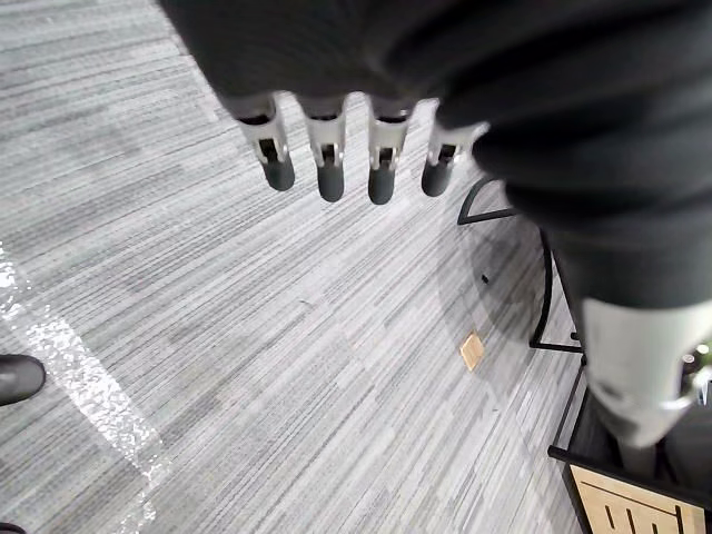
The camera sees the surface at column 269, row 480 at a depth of 60.4 centimeters.
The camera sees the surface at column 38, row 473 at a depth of 43.4 centimeters.
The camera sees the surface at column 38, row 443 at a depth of 43.7 centimeters.
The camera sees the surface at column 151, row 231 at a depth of 52.5 centimeters.
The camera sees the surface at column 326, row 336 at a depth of 70.7 centimeters.
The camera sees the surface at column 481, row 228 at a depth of 113.4 centimeters.
